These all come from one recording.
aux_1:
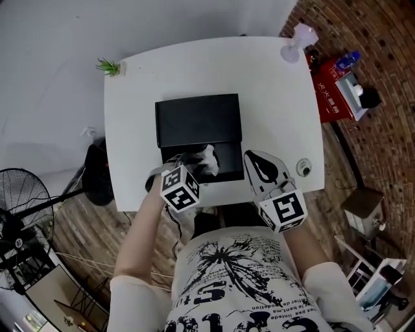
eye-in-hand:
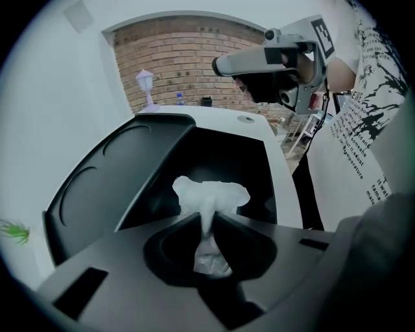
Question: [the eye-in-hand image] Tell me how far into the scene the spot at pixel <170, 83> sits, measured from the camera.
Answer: 79.3cm from the camera.

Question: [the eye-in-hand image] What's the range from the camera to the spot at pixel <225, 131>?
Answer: Roughly 31.7cm from the viewpoint.

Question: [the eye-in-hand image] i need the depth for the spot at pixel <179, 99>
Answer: 84.8cm, roughly.

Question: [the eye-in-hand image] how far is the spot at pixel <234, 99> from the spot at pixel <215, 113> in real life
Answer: ~96.9cm

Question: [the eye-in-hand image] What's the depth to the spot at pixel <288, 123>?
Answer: It's 150.4cm away.

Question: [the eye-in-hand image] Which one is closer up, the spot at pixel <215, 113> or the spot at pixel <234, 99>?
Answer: The spot at pixel <215, 113>, I think.

